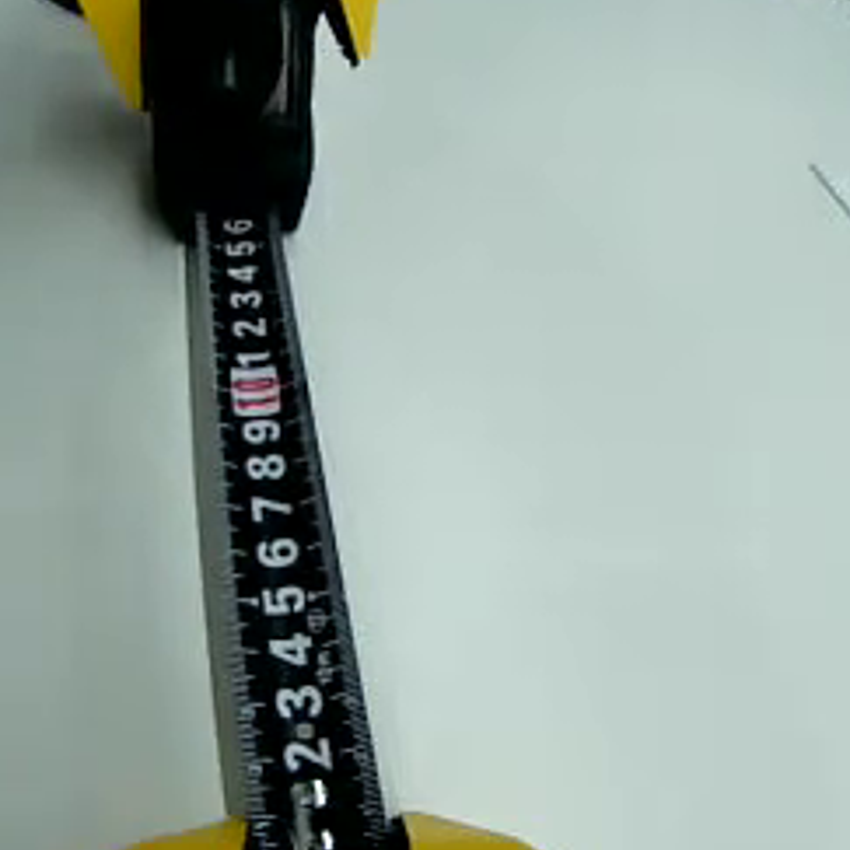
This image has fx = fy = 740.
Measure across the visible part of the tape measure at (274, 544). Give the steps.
Physical span ≈ 2.5 cm
Opposite edges: (207, 557), (331, 534)
Apparent span = √((331 - 207)² + (557 - 534)²) = 126 px
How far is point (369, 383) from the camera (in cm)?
18.4
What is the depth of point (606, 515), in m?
0.17
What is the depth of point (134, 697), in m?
0.14
